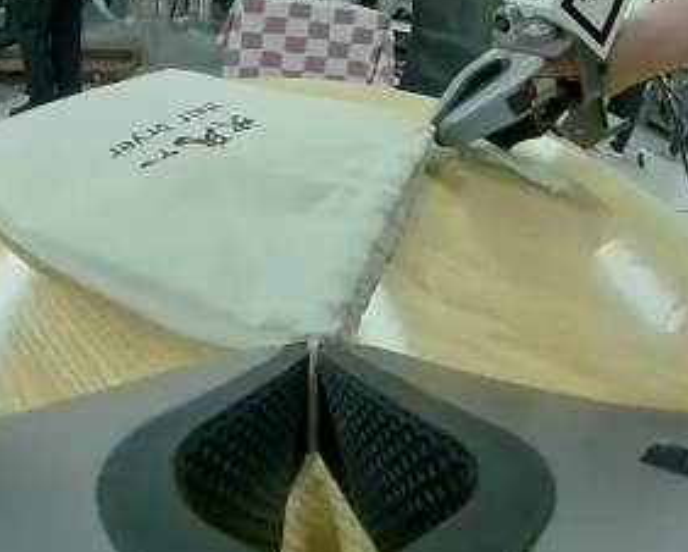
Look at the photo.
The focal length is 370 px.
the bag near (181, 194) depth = 15.8 centimeters
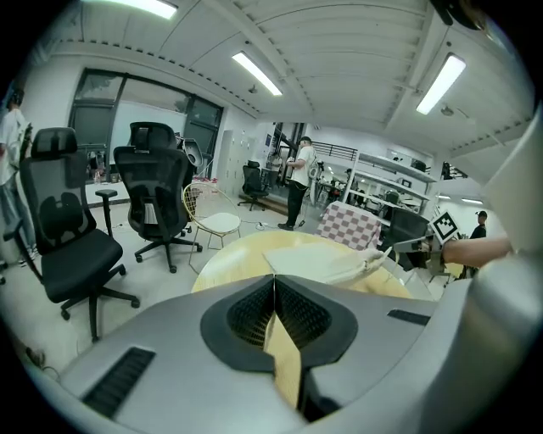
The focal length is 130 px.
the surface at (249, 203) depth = 333.1 centimeters
